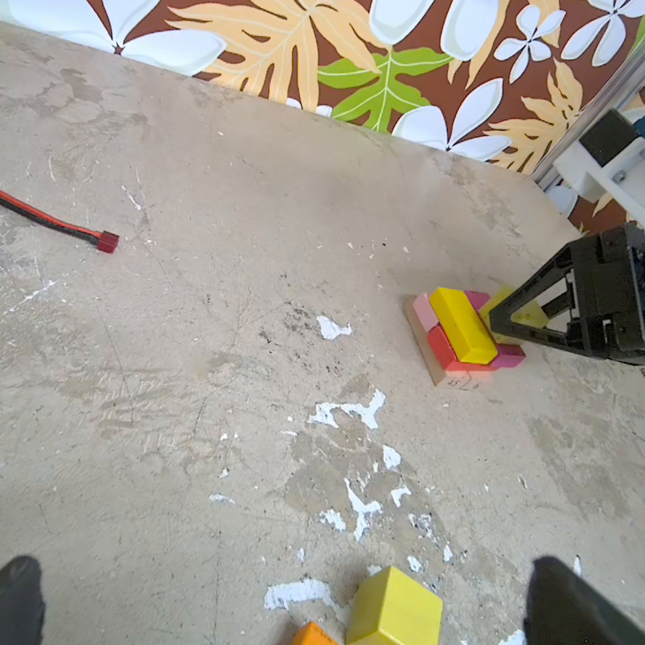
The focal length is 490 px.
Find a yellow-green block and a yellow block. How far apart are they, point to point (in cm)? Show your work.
Yellow-green block: at (397, 616), depth ≈ 21.9 cm
Yellow block: at (465, 330), depth ≈ 36.2 cm
Difference across the image ≈ 14.0 cm
Depth difference = 36.2 − 21.9 = 14.3 cm
Straight-line distance = √(difference across the image² + depth difference²) = √(14.0² + 14.3²) = 20.0 cm
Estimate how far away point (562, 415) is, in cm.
42.6
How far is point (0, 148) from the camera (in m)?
0.340
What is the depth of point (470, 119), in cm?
74.7
